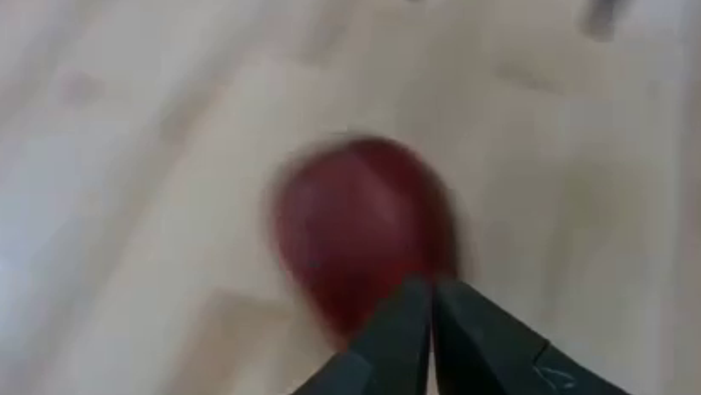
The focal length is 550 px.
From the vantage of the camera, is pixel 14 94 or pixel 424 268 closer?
pixel 424 268

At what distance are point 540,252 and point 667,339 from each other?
5.6 cm

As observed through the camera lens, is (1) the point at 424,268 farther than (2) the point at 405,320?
Yes

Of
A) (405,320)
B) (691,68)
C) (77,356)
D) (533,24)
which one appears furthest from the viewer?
(533,24)

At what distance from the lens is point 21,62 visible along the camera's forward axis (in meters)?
0.337

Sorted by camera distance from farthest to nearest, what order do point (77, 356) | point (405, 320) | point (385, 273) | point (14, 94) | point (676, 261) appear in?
point (14, 94) > point (77, 356) > point (676, 261) > point (385, 273) > point (405, 320)

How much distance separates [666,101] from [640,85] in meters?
0.014

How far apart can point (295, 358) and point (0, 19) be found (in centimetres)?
30.5

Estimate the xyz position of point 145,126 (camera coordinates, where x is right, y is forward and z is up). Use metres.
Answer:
(-0.107, 0.294, 0.037)

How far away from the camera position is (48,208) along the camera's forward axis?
0.276m

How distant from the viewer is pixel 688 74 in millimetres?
258

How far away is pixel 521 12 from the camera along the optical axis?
296mm

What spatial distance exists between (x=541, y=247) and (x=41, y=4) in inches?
13.57

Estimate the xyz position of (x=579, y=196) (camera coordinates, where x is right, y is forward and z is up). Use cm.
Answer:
(10.0, 23.4, 0.0)

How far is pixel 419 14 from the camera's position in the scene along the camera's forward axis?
30.8 centimetres

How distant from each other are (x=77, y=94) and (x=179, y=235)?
0.122m

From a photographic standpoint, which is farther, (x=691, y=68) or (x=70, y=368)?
(x=691, y=68)

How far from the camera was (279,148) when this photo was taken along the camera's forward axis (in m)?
0.273

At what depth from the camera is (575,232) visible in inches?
8.89

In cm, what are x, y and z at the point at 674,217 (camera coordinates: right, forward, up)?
(13.5, 22.2, -0.8)

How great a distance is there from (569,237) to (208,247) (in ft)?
0.514

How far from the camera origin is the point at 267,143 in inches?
10.85

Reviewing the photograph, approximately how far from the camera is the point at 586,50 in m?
0.276
